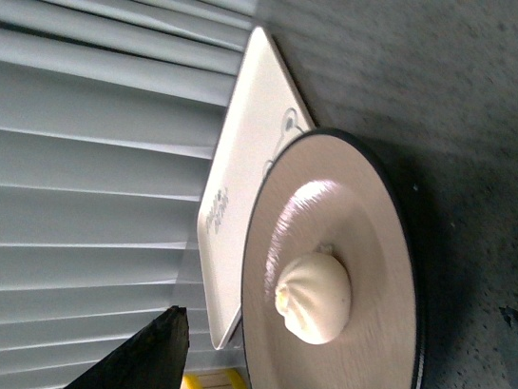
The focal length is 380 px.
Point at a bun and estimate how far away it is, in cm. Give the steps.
Position in the image: (315, 294)
Endpoints: (313, 252), (313, 344)
Apparent span = 344 − 252 = 92 px
Actual span ≈ 5.8 cm
Distance = focal length × actual span ÷ apparent span = 380 × 5.8 ÷ 92 = 24.0 cm
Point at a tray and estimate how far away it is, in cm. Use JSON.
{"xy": [244, 162], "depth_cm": 50.4}
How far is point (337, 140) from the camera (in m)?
0.213
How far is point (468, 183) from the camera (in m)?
0.189
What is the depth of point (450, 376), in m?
0.192
